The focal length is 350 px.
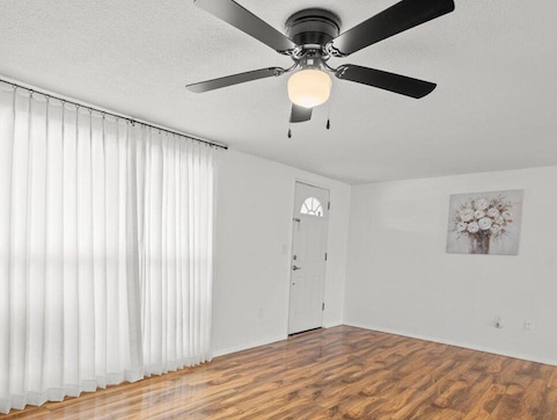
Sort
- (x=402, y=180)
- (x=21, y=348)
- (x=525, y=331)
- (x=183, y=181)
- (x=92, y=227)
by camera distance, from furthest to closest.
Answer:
(x=402, y=180) → (x=525, y=331) → (x=183, y=181) → (x=92, y=227) → (x=21, y=348)

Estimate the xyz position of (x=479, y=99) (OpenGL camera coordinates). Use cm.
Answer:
(147, 80, -281)

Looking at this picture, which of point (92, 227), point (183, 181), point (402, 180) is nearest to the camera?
point (92, 227)

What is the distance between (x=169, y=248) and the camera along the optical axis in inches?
139

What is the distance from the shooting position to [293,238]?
5286 millimetres

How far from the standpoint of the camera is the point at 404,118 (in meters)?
3.24

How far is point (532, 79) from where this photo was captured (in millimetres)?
2481

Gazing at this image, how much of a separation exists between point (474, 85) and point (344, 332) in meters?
4.21

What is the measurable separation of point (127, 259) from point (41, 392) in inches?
49.0

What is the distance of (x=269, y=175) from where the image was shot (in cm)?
490

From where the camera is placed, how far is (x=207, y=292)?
386cm

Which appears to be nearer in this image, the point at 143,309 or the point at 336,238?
the point at 143,309

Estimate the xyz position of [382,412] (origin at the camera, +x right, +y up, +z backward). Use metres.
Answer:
(0.85, -1.66, -2.87)

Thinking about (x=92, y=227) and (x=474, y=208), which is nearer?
(x=92, y=227)

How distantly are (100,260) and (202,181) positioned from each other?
139cm

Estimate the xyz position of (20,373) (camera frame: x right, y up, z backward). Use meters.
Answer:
(-1.96, -1.24, -2.45)

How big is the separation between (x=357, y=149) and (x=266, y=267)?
1.90m

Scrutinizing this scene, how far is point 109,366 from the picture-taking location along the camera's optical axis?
3.00m

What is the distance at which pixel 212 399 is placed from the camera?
2.86 metres

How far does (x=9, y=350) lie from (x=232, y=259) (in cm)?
241

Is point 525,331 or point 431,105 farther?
point 525,331

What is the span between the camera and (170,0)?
66.9 inches

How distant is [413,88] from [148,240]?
2.62 meters
